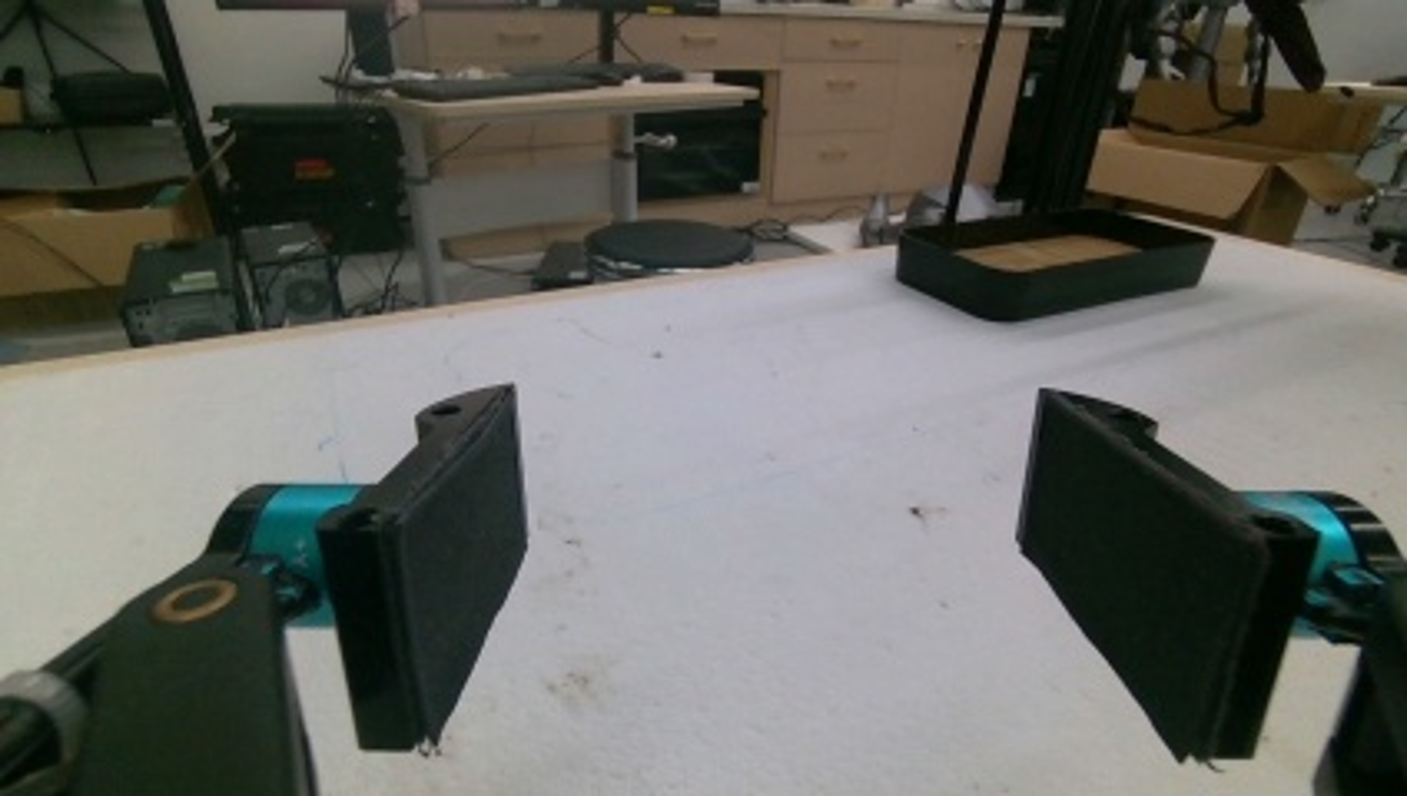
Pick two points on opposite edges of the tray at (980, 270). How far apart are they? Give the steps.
Physical size: about 19.9 cm
Edges: (901, 281), (1208, 247)
Size in pixels = sqrt((1208 - 901)^2 + (281 - 247)^2) = 309 px
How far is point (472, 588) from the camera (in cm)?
8.4
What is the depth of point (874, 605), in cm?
20.7
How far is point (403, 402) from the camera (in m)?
0.306
